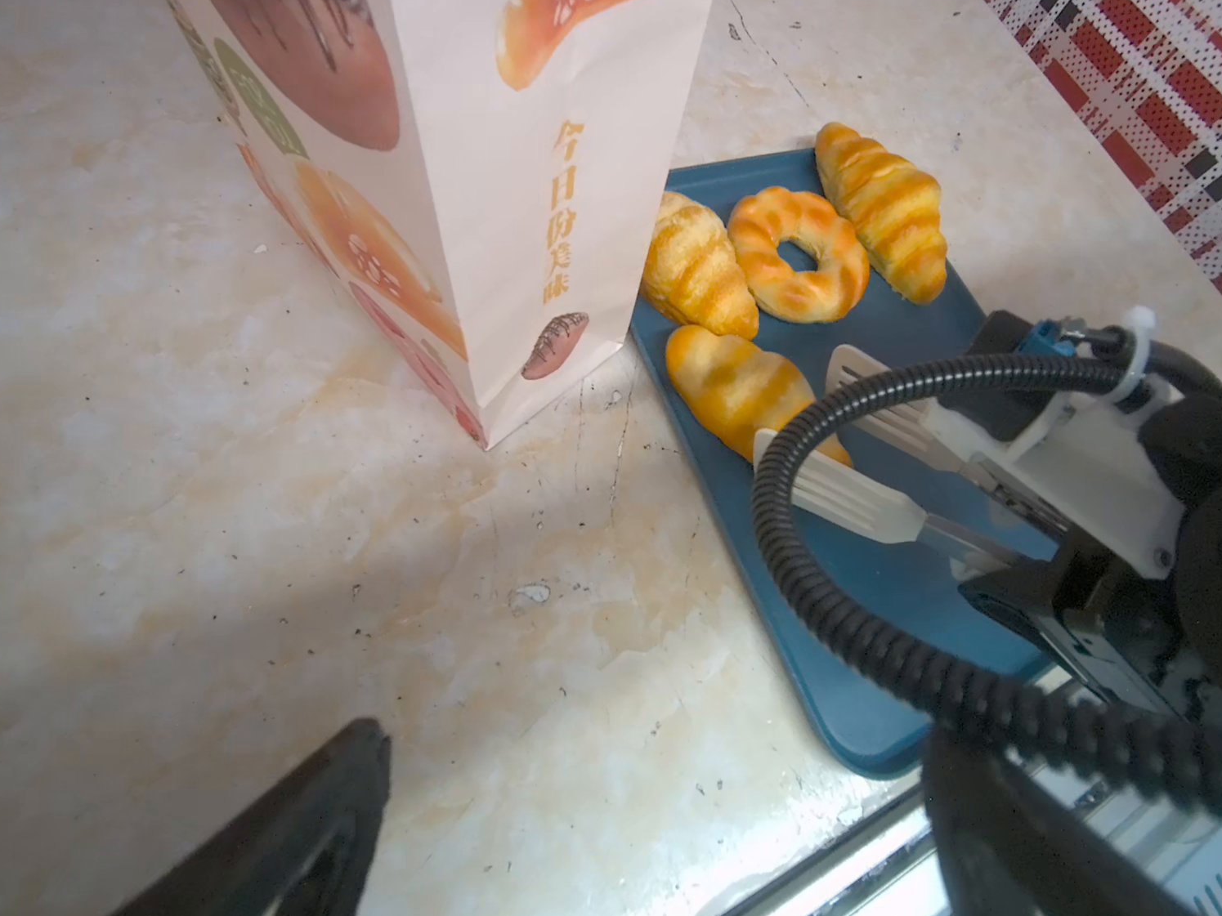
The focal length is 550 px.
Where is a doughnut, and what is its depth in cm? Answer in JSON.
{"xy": [814, 295], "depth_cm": 36.4}
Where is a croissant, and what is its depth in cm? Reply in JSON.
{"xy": [879, 189], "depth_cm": 39.6}
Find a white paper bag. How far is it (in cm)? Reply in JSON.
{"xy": [454, 98], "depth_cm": 13.0}
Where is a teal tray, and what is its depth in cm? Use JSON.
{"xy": [874, 752], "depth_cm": 28.5}
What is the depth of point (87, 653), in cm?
23.2
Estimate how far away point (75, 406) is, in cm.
26.7
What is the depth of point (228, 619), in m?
0.248
